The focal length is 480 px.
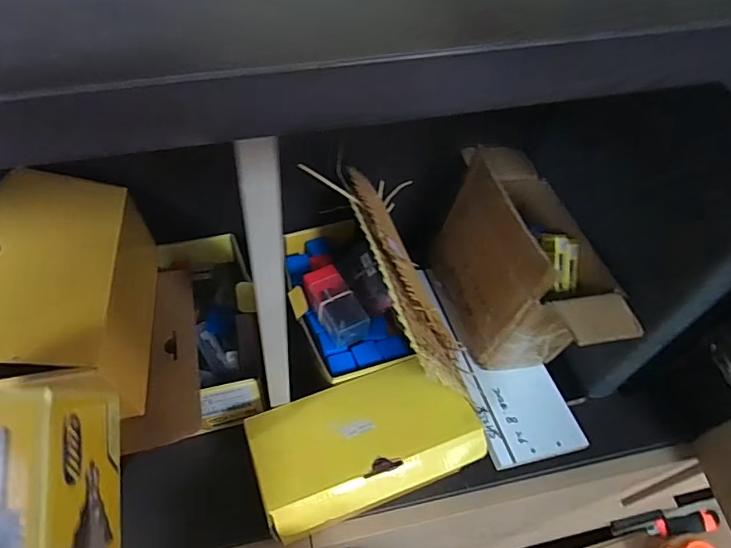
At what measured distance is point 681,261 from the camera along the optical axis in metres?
0.437

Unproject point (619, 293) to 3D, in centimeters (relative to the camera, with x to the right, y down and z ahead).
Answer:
(24.4, 1.9, 48.2)

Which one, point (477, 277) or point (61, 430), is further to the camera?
point (477, 277)

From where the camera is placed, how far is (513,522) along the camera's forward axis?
69.1 cm

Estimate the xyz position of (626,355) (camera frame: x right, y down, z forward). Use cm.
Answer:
(27.0, 8.5, 52.1)

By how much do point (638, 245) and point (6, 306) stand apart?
560 millimetres

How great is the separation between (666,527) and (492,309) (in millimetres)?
915

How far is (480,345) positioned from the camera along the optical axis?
1.747ft

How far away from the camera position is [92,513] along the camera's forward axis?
26.9 cm

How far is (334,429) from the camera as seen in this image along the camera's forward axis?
1.407 ft

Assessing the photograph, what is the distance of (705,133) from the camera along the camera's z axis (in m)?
0.428

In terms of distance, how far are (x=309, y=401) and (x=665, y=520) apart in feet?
3.301

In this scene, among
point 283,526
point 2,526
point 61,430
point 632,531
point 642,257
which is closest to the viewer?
point 2,526

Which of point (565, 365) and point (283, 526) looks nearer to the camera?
point (283, 526)

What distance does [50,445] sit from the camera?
0.766 feet

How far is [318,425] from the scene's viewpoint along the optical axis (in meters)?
0.430

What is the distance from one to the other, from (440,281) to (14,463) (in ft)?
1.521

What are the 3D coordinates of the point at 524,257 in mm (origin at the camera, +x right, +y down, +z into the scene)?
(139, -15, 436)

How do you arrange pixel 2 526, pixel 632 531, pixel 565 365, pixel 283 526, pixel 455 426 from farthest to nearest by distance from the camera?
pixel 632 531 > pixel 565 365 > pixel 455 426 > pixel 283 526 > pixel 2 526

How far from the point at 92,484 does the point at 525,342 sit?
0.398 m

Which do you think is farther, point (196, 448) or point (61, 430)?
point (196, 448)

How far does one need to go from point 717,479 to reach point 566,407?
15.6 centimetres

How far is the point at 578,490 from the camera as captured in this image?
0.657 meters
